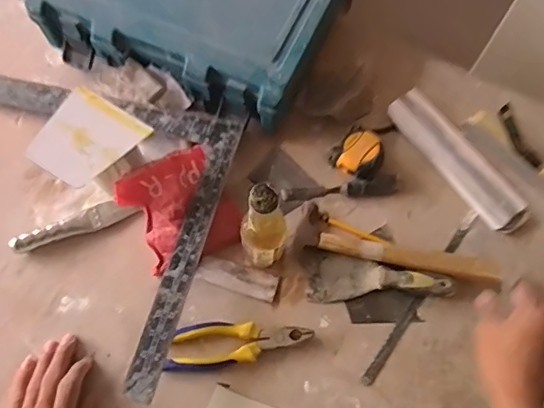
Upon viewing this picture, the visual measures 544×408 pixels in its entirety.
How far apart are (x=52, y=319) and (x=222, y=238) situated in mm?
249

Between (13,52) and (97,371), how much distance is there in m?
0.557

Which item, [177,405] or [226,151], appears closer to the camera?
[177,405]

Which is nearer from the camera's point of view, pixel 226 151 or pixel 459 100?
pixel 226 151

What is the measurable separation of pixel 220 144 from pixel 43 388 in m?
0.390

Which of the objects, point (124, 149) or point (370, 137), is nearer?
point (124, 149)

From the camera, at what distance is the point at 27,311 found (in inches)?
25.48

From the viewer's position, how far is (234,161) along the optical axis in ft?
2.320

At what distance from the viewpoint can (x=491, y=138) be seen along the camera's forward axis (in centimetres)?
73.2

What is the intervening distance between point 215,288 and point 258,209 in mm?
205

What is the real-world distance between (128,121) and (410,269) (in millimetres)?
424

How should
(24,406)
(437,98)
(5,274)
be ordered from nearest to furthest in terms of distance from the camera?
1. (24,406)
2. (5,274)
3. (437,98)

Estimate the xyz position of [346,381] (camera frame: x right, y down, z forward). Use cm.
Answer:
(9.8, 23.4, 61.4)

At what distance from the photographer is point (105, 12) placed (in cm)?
71.3

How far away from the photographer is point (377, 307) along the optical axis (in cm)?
65.5

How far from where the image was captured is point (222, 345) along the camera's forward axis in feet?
2.025

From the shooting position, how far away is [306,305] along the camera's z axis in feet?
2.149

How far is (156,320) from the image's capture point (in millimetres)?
583

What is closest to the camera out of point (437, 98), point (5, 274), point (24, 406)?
point (24, 406)

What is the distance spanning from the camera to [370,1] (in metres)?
1.930

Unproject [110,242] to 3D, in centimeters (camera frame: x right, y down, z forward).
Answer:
(-22.7, 5.6, 68.1)

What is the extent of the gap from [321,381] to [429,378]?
0.146 meters

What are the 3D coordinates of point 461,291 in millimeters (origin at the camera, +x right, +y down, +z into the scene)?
(266, 124, 654)
